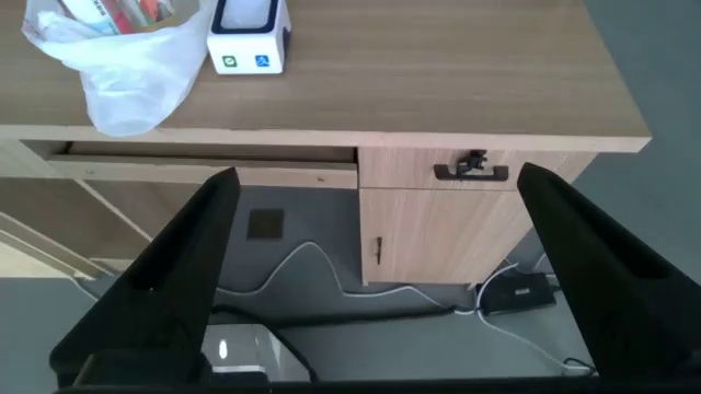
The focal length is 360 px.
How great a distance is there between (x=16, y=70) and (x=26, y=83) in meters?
0.04

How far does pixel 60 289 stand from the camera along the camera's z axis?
0.97 m

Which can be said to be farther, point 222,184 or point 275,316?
point 275,316

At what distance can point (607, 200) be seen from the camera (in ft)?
3.73

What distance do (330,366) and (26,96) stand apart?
84.2 centimetres

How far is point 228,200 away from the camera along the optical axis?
0.354ft

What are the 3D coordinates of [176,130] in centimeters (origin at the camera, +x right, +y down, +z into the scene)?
(-20.6, -7.7, 42.6)

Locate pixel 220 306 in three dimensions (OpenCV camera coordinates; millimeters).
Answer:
(-336, 303, 939)

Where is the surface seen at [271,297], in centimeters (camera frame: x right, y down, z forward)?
(-20.3, 28.0, 95.3)

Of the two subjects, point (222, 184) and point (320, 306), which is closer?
point (222, 184)

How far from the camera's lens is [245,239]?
1027 millimetres

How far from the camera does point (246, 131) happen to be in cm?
42.1

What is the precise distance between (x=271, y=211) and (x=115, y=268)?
471 mm

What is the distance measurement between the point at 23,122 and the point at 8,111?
0.03 metres

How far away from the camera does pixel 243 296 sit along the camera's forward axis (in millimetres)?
954

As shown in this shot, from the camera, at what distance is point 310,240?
1.02 meters

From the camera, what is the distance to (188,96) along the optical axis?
0.45m

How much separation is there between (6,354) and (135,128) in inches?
36.11

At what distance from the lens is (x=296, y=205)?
3.529 ft

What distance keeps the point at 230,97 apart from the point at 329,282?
652mm

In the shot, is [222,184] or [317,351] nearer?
[222,184]
